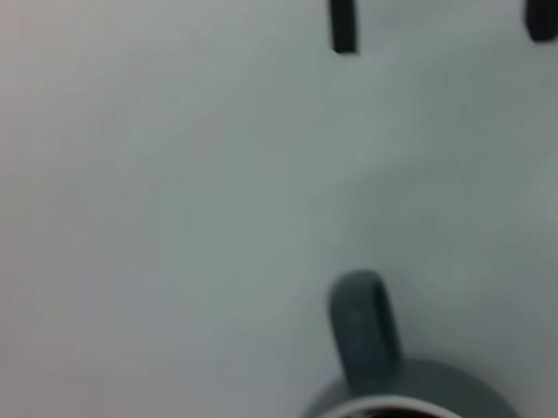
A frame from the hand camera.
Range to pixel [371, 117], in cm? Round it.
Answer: It's roughly 33 cm from the lens.
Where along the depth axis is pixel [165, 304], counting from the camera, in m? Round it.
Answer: It's 0.34 m away.
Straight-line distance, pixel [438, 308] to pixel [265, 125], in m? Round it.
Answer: 0.10 m or so.
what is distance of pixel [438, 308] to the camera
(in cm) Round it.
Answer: Around 32 cm.
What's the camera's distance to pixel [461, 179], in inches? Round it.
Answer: I'd estimate 13 in.
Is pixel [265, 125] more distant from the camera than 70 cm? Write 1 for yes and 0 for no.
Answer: 0
